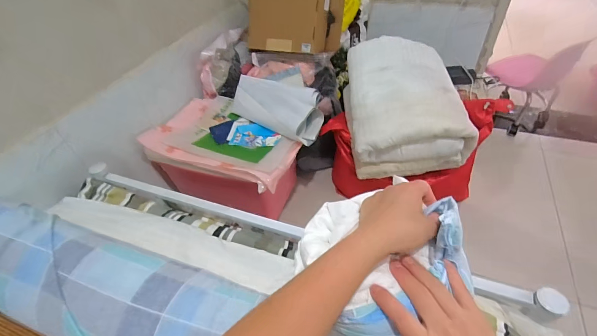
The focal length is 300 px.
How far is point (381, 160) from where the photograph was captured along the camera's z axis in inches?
42.41

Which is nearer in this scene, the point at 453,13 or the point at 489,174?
the point at 453,13

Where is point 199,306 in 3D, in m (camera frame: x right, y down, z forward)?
(-0.166, 0.232, 0.511)

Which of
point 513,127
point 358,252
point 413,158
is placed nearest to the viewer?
point 358,252

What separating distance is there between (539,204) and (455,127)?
101.1 cm

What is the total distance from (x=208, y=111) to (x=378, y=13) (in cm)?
96.6

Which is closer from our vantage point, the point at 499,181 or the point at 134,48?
the point at 134,48

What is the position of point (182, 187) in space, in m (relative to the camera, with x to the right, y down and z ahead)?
(-0.491, 0.081, 1.289)

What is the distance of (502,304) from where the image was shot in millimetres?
625

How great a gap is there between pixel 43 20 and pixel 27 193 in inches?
19.70

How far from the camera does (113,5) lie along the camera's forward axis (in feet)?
3.291

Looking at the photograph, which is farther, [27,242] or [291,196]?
[291,196]

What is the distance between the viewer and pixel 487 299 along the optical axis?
62.8 cm

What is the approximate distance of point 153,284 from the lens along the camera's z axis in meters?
0.535

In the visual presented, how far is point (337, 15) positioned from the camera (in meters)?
1.233

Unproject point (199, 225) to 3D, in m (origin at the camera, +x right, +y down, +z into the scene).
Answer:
(-0.270, 0.158, 0.827)

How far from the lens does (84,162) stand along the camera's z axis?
3.282 feet

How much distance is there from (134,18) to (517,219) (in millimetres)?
2036

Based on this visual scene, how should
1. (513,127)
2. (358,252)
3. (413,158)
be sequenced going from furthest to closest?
(513,127), (413,158), (358,252)

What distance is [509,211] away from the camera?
1.702m

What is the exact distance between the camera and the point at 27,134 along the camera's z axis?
0.876m

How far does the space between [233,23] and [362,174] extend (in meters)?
1.005

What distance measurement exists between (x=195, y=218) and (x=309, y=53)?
790mm
